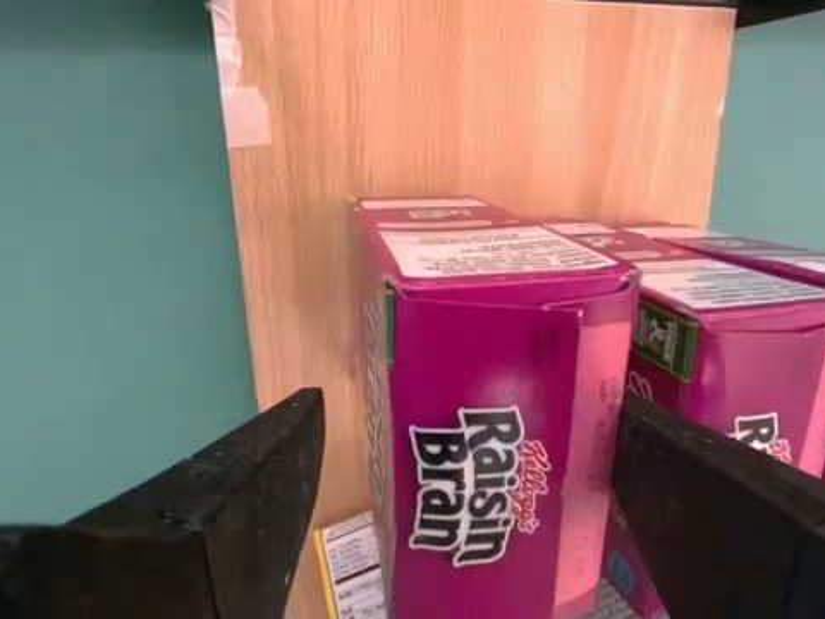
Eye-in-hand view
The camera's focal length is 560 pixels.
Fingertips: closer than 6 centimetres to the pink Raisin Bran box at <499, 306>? Yep.
